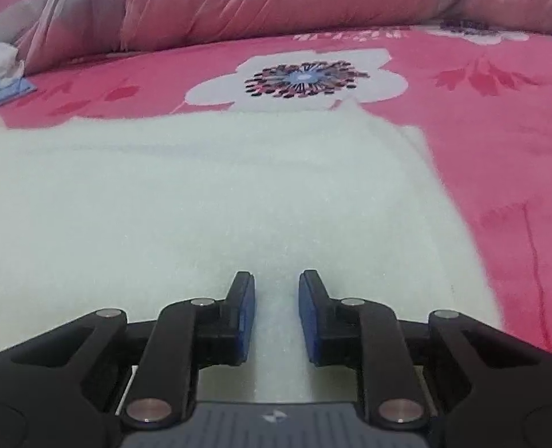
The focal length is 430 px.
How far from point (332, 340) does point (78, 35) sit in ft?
2.42

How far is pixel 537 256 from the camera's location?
190mm

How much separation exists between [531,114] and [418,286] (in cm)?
32.2

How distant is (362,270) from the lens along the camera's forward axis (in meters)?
0.15

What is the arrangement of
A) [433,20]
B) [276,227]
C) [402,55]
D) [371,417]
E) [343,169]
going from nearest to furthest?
[371,417] < [276,227] < [343,169] < [402,55] < [433,20]

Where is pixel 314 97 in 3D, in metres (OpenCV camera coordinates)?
(0.040, -0.129, 0.424)

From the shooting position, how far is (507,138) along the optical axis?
1.034 feet

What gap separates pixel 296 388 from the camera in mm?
114

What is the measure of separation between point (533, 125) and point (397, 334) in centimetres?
34.6

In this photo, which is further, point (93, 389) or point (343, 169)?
point (343, 169)

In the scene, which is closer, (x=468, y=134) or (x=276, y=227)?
(x=276, y=227)

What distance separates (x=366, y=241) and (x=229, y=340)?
8.1 centimetres

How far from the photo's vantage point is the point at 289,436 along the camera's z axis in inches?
2.17

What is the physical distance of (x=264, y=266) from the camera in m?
0.15

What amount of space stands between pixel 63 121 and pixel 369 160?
1.310 feet

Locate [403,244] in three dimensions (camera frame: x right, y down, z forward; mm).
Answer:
(46, 8, 152)

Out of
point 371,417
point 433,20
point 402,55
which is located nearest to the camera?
point 371,417

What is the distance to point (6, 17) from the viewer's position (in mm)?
621

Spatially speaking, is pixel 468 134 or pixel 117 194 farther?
pixel 468 134

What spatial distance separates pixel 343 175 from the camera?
0.19 meters

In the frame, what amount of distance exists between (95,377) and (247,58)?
0.55m

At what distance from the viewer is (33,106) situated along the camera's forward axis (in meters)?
0.52

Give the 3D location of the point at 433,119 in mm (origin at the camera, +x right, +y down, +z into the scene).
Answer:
(141, -92, 358)
